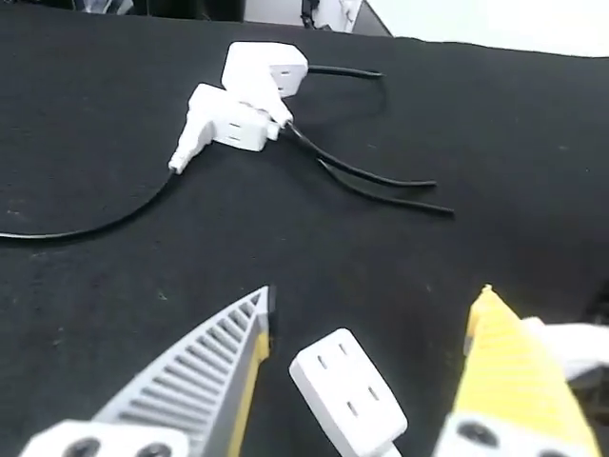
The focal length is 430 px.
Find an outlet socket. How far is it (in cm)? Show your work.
Pixel: (347, 390)
Edges: (318, 423), (385, 382)
Apparent span = √((385 − 318)² + (423 − 382)²) = 79 px
Actual span ≈ 3.3 cm
Distance from the camera = focal length × actual span ÷ apparent span = 430 × 3.3 ÷ 79 = 18.0 cm
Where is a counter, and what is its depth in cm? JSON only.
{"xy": [115, 133], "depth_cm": 27.2}
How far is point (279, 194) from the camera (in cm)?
27.0
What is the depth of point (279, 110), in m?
0.27
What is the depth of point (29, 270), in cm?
20.8
